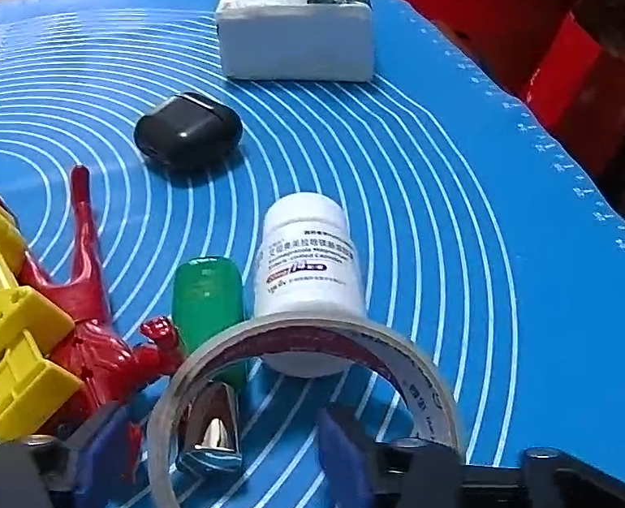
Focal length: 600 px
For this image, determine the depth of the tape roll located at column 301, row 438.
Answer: 7.5 inches
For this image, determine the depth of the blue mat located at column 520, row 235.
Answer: 10.4 inches
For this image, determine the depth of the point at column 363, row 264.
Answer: 9.7 inches
